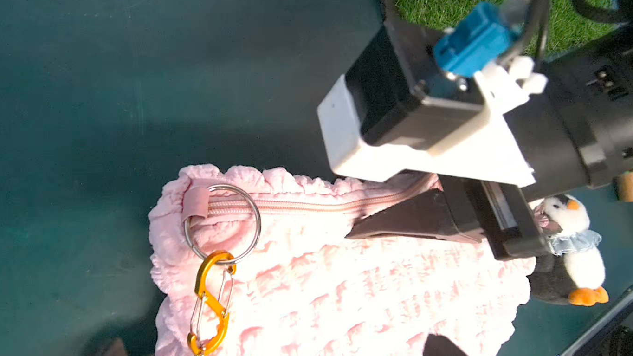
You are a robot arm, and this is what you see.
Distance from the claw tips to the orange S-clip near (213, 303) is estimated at 7.3 centimeters.
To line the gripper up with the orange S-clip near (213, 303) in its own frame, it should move 3.1 centimeters to the left and 4.4 centimeters down.
